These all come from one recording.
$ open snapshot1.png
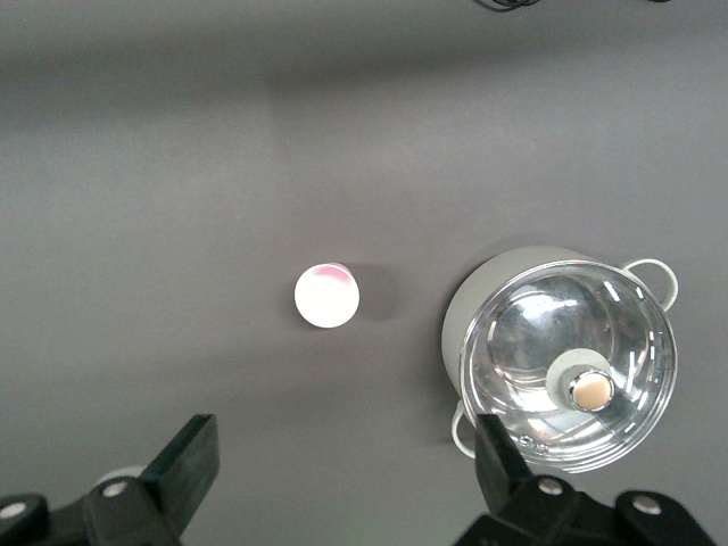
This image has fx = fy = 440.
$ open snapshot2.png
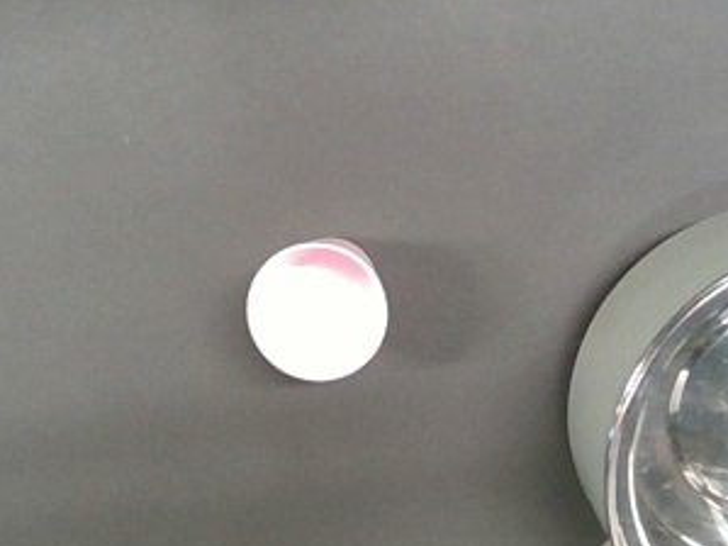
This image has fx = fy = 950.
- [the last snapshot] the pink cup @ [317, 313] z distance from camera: 51.1cm
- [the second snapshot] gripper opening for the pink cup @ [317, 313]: 7.7cm
